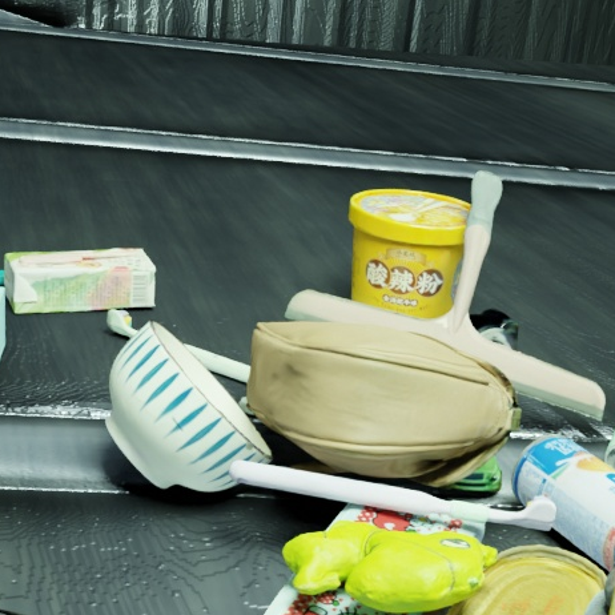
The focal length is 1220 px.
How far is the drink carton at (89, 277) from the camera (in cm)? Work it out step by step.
Opposite edges: (4, 283), (155, 278)
Real span parallel to the image plane ≈ 13.1 cm
Apparent span = √((155 - 4)² + (283 - 278)²) = 151 px
Depth = focal length · real span / apparent span = 1220 · 13.1 / 151 = 105.8 cm
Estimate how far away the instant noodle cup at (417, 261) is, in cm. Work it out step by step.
Opposite edges: (410, 189), (411, 317)
Real span parallel to the image plane ≈ 11.4 cm
Apparent span = √((411 - 410)² + (317 - 189)²) = 128 px
Depth = focal length · real span / apparent span = 1220 · 11.4 / 128 = 108.7 cm
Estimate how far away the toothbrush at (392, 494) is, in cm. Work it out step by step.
Opposite edges: (231, 476), (556, 517)
Real span parallel to the image plane ≈ 19.0 cm
Apparent span = √((556 - 231)² + (517 - 476)²) = 328 px
Depth = focal length · real span / apparent span = 1220 · 19.0 / 328 = 70.7 cm
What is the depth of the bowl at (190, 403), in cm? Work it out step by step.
Opposite edges: (116, 355), (232, 487)
Real span parallel to the image plane ≈ 11.1 cm
Apparent span = √((232 - 116)² + (487 - 355)²) = 176 px
Depth = focal length · real span / apparent span = 1220 · 11.1 / 176 = 76.9 cm
